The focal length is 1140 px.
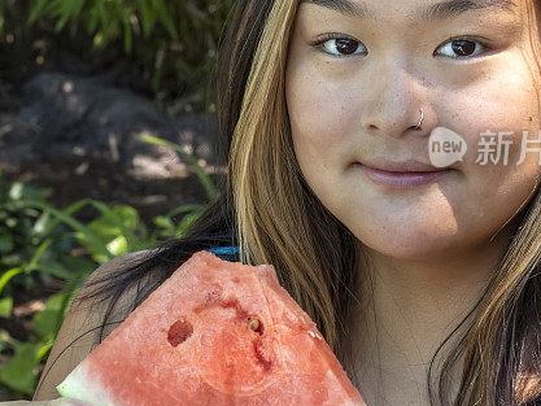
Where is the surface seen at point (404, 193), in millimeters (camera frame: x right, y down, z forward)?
(194, -14, 1677)

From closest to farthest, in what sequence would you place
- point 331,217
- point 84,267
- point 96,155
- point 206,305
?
point 206,305 < point 331,217 < point 84,267 < point 96,155

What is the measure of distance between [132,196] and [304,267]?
2520 mm

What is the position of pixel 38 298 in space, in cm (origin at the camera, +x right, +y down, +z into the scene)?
(-78, 32, 380)

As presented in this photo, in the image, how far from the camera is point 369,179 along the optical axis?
1.69 m

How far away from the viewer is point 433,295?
1.92m

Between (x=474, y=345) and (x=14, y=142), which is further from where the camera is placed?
(x=14, y=142)

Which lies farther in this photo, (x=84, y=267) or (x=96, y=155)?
(x=96, y=155)

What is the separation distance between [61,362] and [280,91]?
27.9 inches

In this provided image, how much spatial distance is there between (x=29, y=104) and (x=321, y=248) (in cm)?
327

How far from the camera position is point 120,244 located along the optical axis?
3.30m

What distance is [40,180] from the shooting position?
14.9 ft

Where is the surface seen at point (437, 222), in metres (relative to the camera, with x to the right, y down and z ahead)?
(0.24, 0.03, 1.68)

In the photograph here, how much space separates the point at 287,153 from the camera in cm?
200

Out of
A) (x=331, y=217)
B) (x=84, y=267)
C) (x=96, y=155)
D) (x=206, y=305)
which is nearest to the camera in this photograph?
(x=206, y=305)

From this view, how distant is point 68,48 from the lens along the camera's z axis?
5268 mm

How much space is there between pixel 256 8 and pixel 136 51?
3.29 m

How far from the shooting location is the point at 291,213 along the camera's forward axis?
80.0 inches

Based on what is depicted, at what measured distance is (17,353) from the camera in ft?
10.6

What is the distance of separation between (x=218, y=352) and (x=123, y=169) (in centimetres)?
321

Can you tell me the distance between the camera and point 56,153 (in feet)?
15.8

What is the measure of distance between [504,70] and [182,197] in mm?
2849
